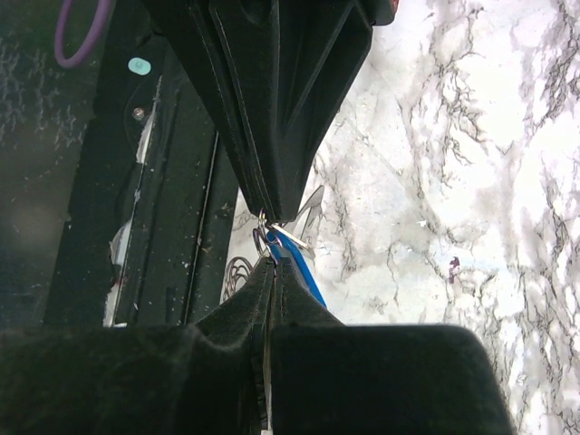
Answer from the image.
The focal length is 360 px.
Input: The spot at column 489, row 249 is further than the spot at column 269, row 108 by how much?
Output: 22.3 cm.
Input: The spot at column 201, row 276 is further than the spot at column 242, row 144 by how much?
Output: 20.8 cm.
Input: What is the depth value of the spot at column 82, row 147?
Output: 33.9 cm.
Input: How far does the spot at column 133, row 299 lie from the point of view of this shot?
Output: 32.1 cm.
Input: Determine whether the spot at column 493, row 135 is positioned at a distance of less than 20 cm from the camera. Yes or no?
Output: No.
Input: Estimate the real-world distance between the spot at column 269, row 108 and the spot at column 489, row 249.
Output: 29.9 cm.
Input: How far is the spot at column 201, row 276 to the spot at column 493, row 135?
Output: 31.3 cm.
Input: What's the spatial distance between the spot at column 133, row 299 and the spot at column 82, row 147?
Output: 15.5 cm.
